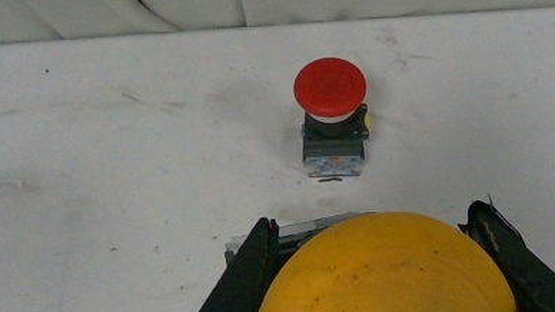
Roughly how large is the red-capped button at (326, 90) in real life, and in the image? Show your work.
True size ≈ 3.7 cm
Edges: (306, 111), (354, 64)
Apparent size = √((354 - 306)² + (111 - 64)²) = 67 px
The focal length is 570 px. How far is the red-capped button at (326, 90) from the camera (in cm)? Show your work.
Distance from the camera = focal length · true size / apparent size = 570 · 3.7 / 67 = 31.5 cm
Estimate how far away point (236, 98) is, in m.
0.392
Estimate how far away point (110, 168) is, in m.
0.366
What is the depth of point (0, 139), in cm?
38.6
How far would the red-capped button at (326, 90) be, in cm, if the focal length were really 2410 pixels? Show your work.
Distance from the camera = focal length · true size / apparent size = 2410 · 3.7 / 67 = 133.1 cm
